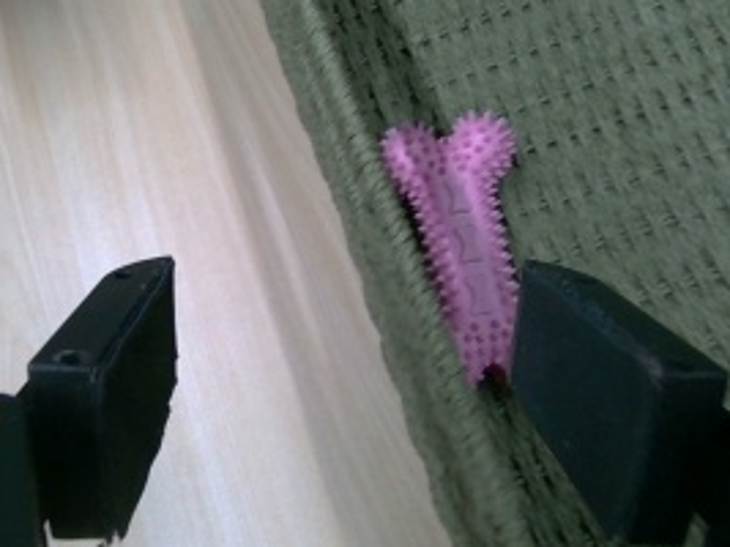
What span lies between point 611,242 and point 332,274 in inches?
4.70

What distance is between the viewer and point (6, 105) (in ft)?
0.992

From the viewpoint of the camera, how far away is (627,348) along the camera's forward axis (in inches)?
3.06

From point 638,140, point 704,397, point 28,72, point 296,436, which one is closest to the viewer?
point 704,397

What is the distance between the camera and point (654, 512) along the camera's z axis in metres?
0.077

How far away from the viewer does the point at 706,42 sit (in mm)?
290

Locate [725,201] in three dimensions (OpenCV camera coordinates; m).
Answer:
(0.150, -0.031, 0.270)

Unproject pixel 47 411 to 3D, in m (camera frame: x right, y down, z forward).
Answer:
(-0.037, 0.016, 0.065)

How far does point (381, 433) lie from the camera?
25.2 cm

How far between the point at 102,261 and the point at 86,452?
0.761ft

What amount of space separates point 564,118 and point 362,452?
0.175m

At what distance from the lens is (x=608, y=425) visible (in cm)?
8.1

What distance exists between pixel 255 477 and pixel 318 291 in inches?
3.31

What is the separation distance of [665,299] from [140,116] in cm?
25.9

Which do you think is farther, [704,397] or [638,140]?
[638,140]

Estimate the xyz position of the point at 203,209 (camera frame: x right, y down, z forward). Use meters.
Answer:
(-0.079, -0.031, 0.282)

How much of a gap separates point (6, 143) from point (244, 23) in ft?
0.474

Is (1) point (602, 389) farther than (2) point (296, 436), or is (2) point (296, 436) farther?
(2) point (296, 436)

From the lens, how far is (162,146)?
0.292 metres

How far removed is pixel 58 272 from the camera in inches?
10.87

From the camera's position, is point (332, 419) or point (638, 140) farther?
point (638, 140)

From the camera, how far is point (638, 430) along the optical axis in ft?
0.247

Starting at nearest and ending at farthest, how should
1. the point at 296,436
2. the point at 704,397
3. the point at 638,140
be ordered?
the point at 704,397 → the point at 296,436 → the point at 638,140
